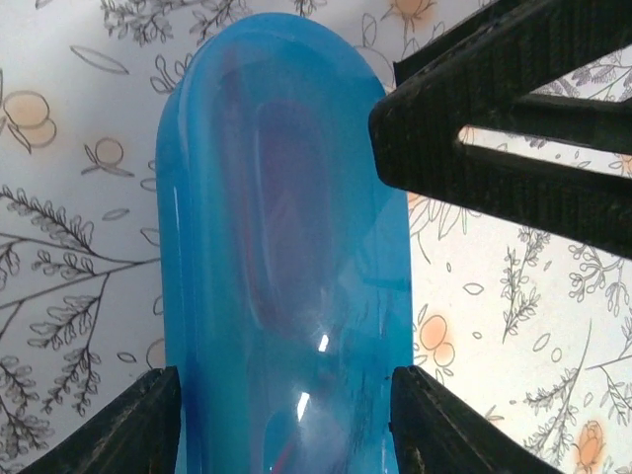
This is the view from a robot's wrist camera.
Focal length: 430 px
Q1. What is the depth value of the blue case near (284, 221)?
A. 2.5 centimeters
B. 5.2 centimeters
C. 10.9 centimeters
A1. C

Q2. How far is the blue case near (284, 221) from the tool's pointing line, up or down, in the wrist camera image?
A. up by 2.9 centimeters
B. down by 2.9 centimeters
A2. A

